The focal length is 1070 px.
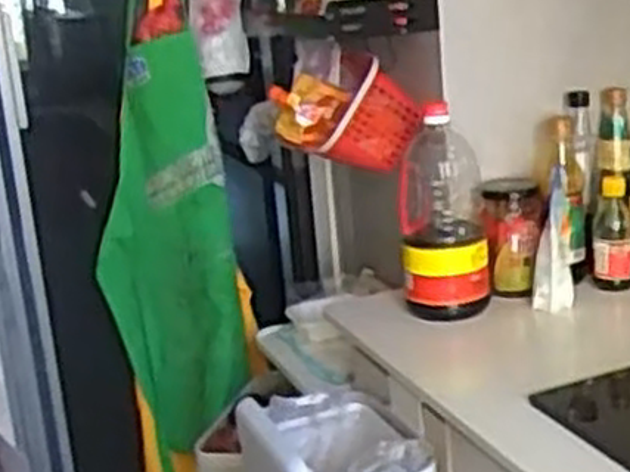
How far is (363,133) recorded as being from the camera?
1.50 m

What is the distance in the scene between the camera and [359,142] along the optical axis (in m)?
1.51

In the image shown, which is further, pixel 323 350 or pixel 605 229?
pixel 323 350

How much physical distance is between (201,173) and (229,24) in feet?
0.79

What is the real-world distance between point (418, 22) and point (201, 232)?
55.4 centimetres

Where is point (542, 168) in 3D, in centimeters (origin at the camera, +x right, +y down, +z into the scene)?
(32.2, -9.5, 149.7)

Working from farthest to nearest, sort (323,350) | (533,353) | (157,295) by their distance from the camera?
(157,295)
(323,350)
(533,353)

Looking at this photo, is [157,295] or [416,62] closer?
[416,62]

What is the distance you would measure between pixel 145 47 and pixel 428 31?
51.3cm

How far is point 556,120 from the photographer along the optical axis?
4.787 feet

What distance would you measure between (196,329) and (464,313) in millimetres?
553

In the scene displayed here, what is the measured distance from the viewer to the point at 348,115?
1.50m

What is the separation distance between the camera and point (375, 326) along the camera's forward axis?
155.8cm

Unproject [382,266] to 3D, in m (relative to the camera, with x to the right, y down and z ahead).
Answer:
(0.114, 0.051, 1.795)

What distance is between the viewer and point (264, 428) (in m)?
1.30

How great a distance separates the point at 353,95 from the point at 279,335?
45.9cm

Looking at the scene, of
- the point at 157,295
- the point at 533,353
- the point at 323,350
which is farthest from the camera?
the point at 157,295

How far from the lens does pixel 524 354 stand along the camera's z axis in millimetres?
1441

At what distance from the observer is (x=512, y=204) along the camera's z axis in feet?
4.71

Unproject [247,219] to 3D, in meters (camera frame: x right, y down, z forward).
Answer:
(-0.132, -0.034, 2.132)

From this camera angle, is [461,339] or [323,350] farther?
[323,350]

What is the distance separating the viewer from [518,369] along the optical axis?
56.64 inches

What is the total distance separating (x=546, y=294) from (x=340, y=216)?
510 millimetres
